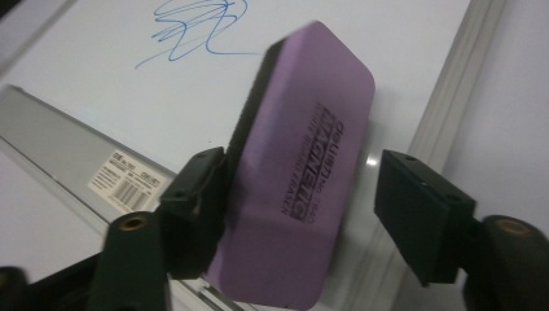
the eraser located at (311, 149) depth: 10.0 cm.
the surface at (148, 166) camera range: 18.1 cm.
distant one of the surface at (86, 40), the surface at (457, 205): The surface at (86, 40).
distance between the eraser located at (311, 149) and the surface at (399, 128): 7.6 cm.
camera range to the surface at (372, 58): 17.7 cm.
